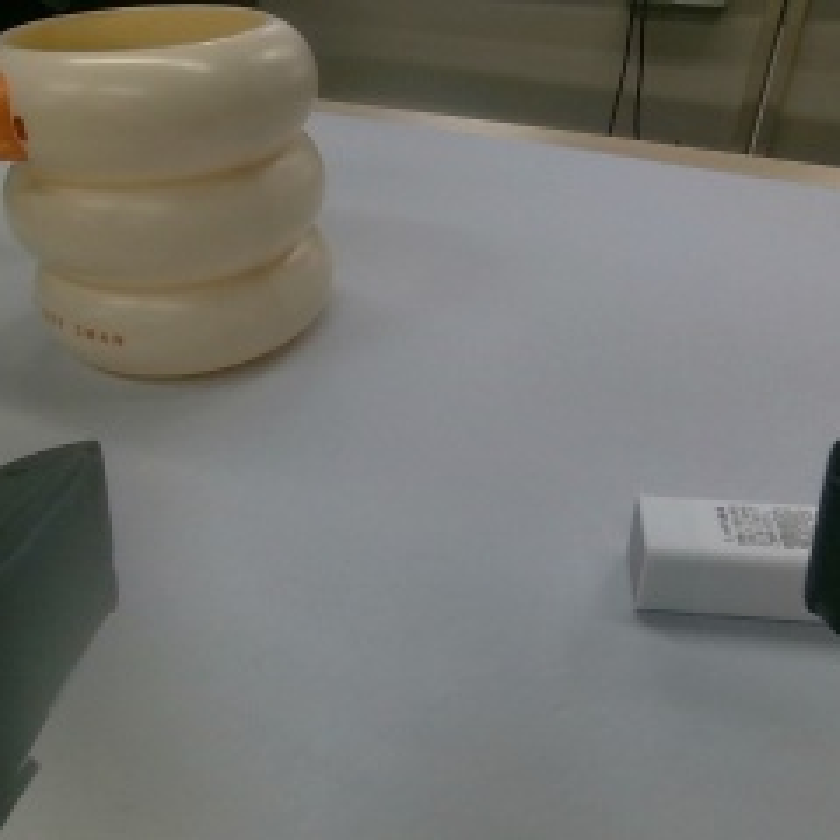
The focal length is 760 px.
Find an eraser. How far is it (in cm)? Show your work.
Position in the image: (722, 558)
Edge pixels: (720, 613), (726, 501)
Span in the image = sqrt((726 - 720)**2 + (613 - 501)**2) = 112 px
Real span ~ 2.4 cm
Distance = focal length * real span / span in the image = 760 * 2.4 / 112 = 16.3 cm
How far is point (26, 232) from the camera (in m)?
0.223
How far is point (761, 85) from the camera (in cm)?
129.5
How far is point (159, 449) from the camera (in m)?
0.220
